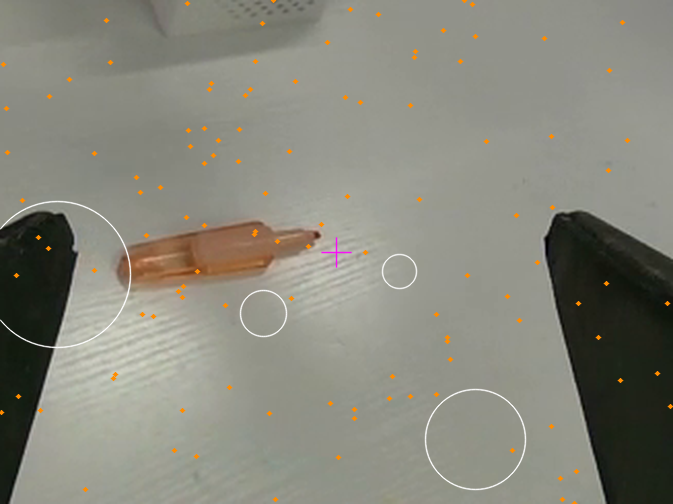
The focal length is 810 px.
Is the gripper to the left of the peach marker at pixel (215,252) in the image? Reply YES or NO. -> NO.
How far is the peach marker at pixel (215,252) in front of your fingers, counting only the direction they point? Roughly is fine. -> 15 cm.
